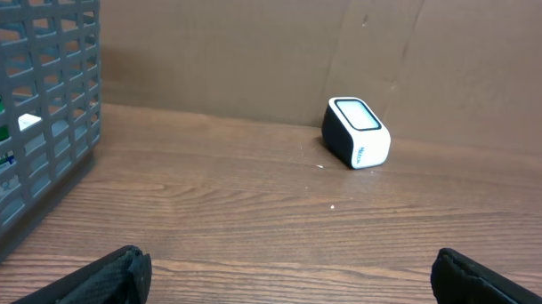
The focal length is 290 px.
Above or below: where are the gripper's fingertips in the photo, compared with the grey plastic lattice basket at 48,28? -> Below
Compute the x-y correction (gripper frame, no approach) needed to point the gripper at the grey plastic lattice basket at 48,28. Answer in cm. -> Left 19.8 centimetres, up 6.7 centimetres
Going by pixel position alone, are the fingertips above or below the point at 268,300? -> Above
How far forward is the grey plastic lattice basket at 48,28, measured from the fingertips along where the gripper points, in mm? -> 194 millimetres
